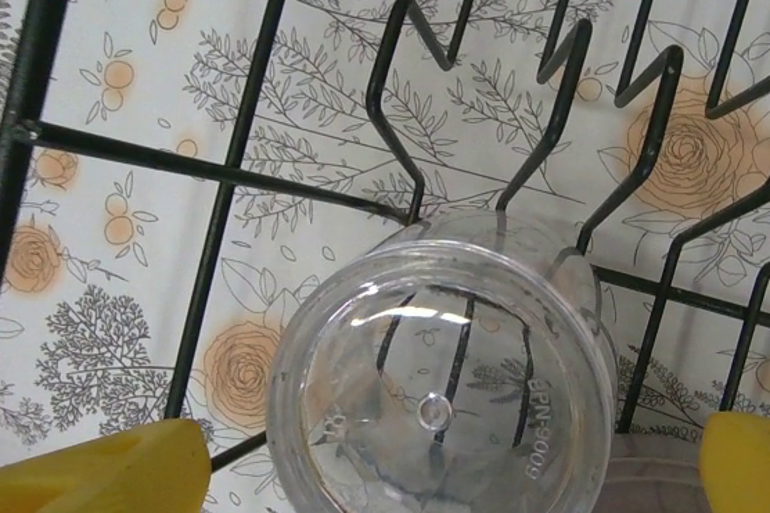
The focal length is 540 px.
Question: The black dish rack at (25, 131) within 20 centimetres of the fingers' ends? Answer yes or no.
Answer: yes

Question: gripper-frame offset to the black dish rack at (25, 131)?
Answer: left 6.8 centimetres, up 5.1 centimetres, forward 1.5 centimetres

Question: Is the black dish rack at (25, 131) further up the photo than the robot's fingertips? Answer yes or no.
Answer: yes

